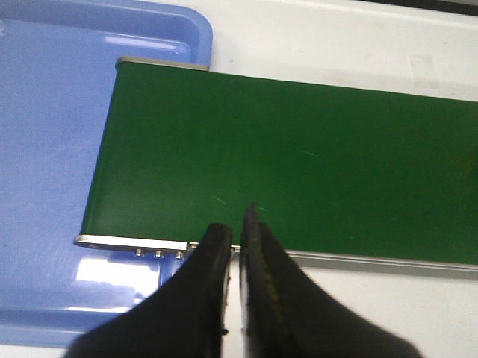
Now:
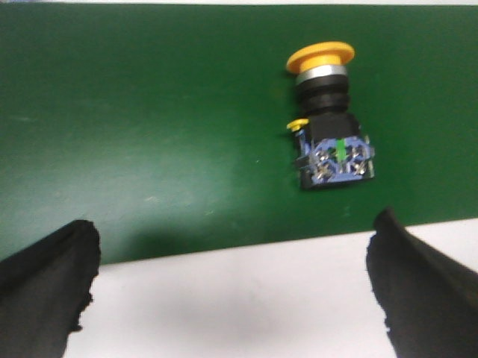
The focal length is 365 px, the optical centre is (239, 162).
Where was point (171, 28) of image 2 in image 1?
[313, 98]
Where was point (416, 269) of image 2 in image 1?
on the gripper
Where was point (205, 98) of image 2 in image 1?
[333, 148]
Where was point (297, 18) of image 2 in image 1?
[405, 102]
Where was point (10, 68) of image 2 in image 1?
[208, 110]
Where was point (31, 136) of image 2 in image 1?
[216, 156]
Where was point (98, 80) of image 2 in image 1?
[262, 125]
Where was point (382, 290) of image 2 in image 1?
on the gripper
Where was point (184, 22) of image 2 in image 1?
[322, 95]
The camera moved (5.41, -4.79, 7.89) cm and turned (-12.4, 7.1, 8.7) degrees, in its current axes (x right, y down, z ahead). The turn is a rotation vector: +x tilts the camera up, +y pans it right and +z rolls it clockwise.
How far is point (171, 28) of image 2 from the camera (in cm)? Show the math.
In image 1: (313, 98)
Lens distortion: small
Corrected for the turn = (313, 98) rotated by (12.4, -7.1, -8.7) degrees = (253, 6)
Disparity in x = 253 - 171 = 82 px
Pixels from centre = 253 - 239 = 14 px
Depth = (focal length * move right - pixels from centre * move ahead) / disparity = (365 * 5.41 - 14 * 7.89) / 82 = (1974.65 - 110.46) / 82 = 1864.19 / 82 = 22.7 cm
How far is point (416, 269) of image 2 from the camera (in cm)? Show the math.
In image 1: it moves with the camera, so can't triangulate
Estimated depth ~ 8.1 cm
